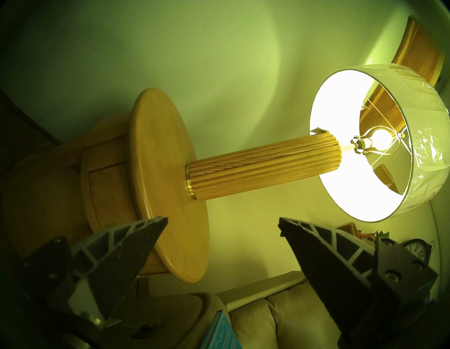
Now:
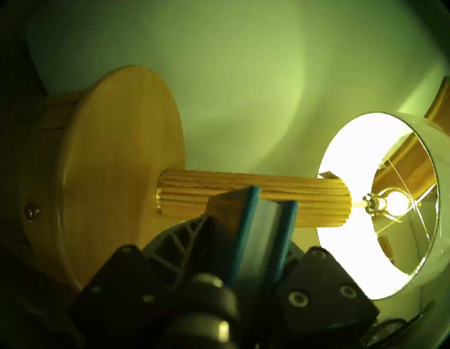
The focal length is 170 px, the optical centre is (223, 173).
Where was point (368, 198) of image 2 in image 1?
[355, 140]
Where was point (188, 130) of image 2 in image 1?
[185, 120]
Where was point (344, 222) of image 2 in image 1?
[338, 165]
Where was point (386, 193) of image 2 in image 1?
[370, 133]
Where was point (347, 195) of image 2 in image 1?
[336, 144]
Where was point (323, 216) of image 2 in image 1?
[320, 165]
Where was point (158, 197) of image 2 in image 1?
[190, 187]
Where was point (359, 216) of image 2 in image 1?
[351, 156]
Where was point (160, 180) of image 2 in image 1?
[187, 173]
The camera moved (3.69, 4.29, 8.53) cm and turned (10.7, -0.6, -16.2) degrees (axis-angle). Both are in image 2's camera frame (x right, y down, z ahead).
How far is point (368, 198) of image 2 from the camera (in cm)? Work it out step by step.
In image 1: (355, 140)
Lens distortion: too large to triangulate
Estimated depth ≈ 39.3 cm
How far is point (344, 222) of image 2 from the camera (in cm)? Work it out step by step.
In image 1: (338, 165)
Lens distortion: too large to triangulate
Estimated depth ≈ 34.9 cm
